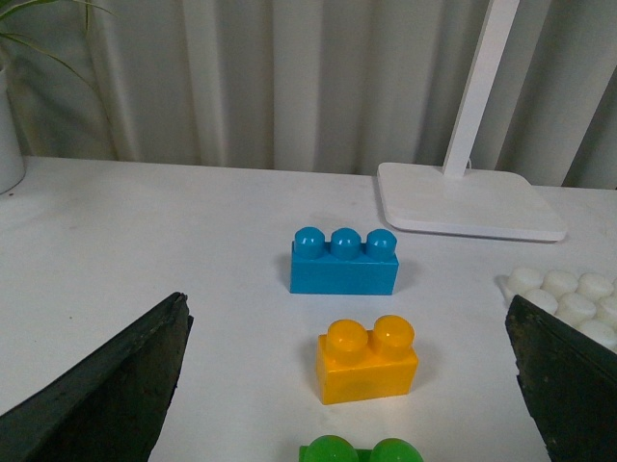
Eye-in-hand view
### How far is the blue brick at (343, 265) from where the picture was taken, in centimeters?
roughly 33.9cm

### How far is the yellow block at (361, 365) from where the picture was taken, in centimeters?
roughly 24.8cm

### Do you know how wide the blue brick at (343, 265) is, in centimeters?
roughly 6.2cm

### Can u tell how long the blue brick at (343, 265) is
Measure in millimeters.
roughly 95mm

